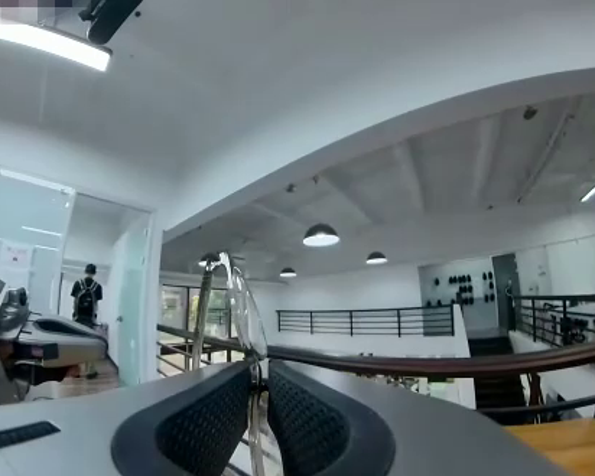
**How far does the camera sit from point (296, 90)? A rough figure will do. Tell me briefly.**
Around 1.6 meters.

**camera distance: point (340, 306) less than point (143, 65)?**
no

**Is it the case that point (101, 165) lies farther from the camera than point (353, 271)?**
no

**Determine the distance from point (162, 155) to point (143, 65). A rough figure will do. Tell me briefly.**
Best guess: 1.2 meters.

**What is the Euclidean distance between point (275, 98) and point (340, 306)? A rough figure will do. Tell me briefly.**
Looks like 6.7 meters.

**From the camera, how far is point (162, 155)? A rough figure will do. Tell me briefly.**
Estimated at 2.6 meters.

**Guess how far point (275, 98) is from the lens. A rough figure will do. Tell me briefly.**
1.7 meters or so.

